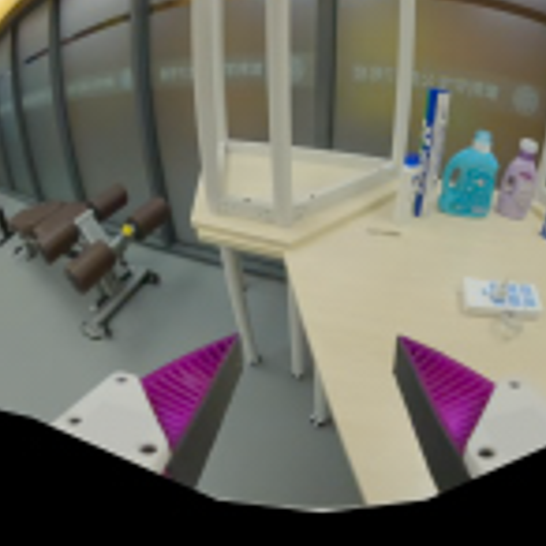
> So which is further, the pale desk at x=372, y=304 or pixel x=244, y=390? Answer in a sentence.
In terms of distance to the camera, between the pale desk at x=372, y=304 and pixel x=244, y=390 the larger belongs to pixel x=244, y=390.
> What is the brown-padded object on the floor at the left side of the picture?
An exercise bench
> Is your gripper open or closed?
Open
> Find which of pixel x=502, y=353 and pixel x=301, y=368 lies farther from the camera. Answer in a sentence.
Of pixel x=502, y=353 and pixel x=301, y=368, the one farther from the camera is pixel x=301, y=368.
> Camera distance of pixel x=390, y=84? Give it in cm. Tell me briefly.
Pixel x=390, y=84 lies at roughly 105.0 centimetres from the camera.
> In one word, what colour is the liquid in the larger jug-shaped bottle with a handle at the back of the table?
Blue
